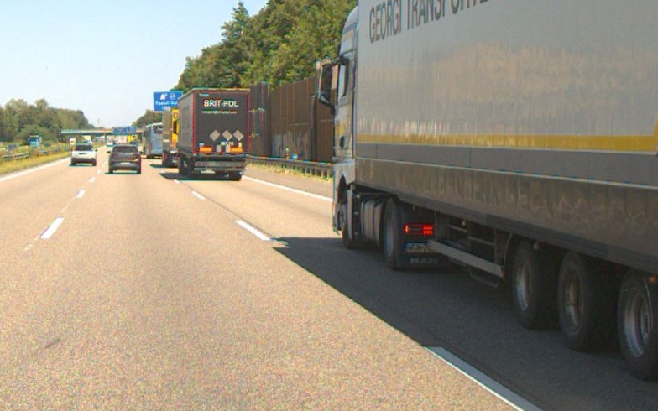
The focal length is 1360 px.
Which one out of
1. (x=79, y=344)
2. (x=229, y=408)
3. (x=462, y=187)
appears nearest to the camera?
(x=229, y=408)

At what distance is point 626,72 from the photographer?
31.7 feet

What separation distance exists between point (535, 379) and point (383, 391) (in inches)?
48.9

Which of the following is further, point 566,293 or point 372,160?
point 372,160

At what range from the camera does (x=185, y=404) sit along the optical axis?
7.84 metres

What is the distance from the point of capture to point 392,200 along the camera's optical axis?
18.1 metres

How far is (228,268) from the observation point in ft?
54.7

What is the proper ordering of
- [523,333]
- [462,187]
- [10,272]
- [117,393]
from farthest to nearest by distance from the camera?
[10,272], [462,187], [523,333], [117,393]

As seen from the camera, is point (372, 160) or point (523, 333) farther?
point (372, 160)

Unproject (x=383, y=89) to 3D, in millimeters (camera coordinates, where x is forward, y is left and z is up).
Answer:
(17961, -715, 1457)

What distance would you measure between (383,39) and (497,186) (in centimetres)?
552

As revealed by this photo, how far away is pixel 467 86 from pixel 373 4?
4.88 metres

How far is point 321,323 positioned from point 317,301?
1.65 meters

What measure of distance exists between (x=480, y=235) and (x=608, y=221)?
13.6 ft

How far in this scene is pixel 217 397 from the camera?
8.12 metres

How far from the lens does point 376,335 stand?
36.3 ft

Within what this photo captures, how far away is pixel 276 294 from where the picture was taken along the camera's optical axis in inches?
551

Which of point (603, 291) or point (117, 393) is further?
point (603, 291)

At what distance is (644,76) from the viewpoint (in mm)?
9310

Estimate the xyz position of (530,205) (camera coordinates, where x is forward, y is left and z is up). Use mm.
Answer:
(11818, -1683, 0)

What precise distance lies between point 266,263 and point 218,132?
42.8 meters

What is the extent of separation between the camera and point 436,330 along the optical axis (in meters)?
11.6

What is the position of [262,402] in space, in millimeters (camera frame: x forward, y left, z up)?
(8148, 401, -1115)
